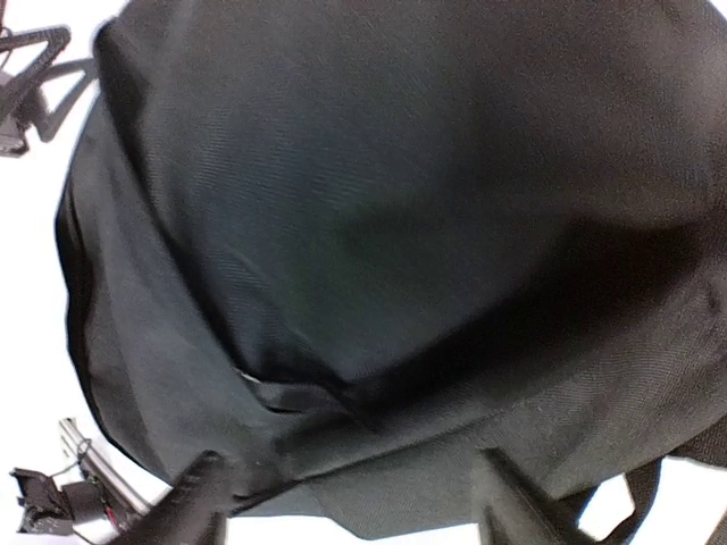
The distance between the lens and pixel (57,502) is 34.6 cm.
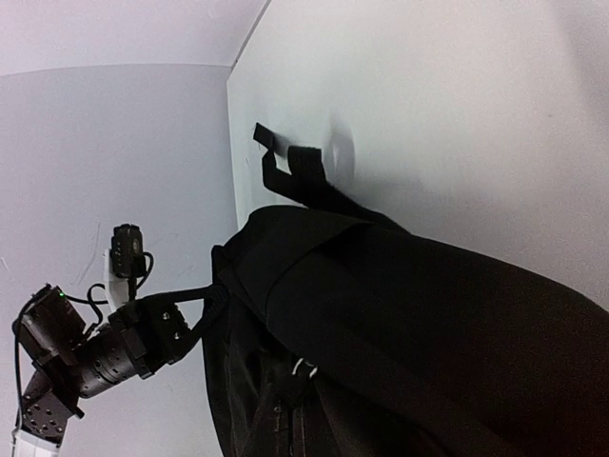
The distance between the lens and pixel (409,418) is 8.8 cm.
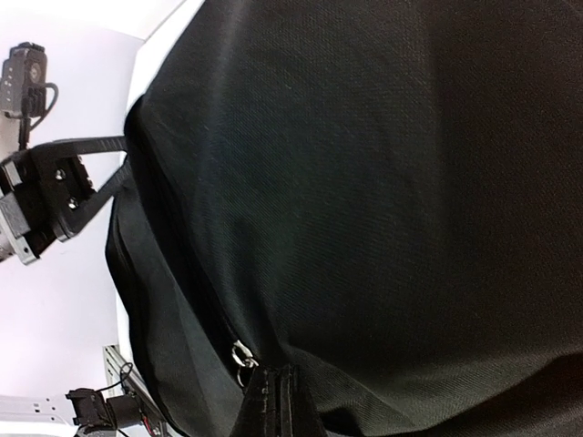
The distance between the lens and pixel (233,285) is 14.4 cm.
